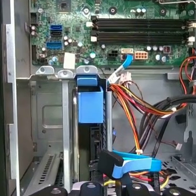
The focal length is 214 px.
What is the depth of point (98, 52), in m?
0.317
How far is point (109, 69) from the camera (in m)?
0.332
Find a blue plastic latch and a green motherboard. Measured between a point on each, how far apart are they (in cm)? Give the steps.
Blue plastic latch: pixel (91, 99), depth ≈ 17.9 cm
Green motherboard: pixel (97, 10), depth ≈ 31.2 cm
Difference in the image plane ≈ 12.7 cm
Depth difference = 31.2 - 17.9 = 13.3 cm
Distance = √(difference in the image plane² + depth difference²) = √(12.7² + 13.3²) = 18.4 cm
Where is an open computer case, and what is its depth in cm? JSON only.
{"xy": [21, 97], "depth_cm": 27.8}
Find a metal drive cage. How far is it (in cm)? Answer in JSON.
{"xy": [49, 118], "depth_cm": 33.3}
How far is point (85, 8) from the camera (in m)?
0.311
